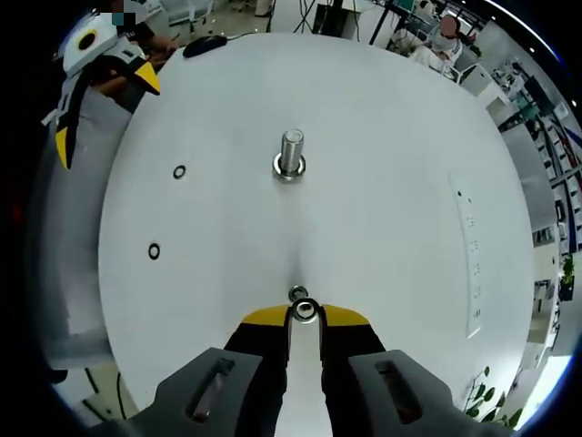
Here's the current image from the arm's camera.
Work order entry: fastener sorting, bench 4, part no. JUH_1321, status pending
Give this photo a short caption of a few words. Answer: Robot gripper at a white worktable
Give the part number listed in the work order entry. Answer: JUH_1321
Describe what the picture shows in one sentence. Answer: A gripper with yellow-tipped fingers holds a small metal ring over a white table with an upright bolt and a few small rings on it, while another robot gripper and a busy room are visible in the background.
distance from the shiny small washer located at 306,310 to the surface at 268,240? Answer: approx. 9 cm
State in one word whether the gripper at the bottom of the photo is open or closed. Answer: Closed
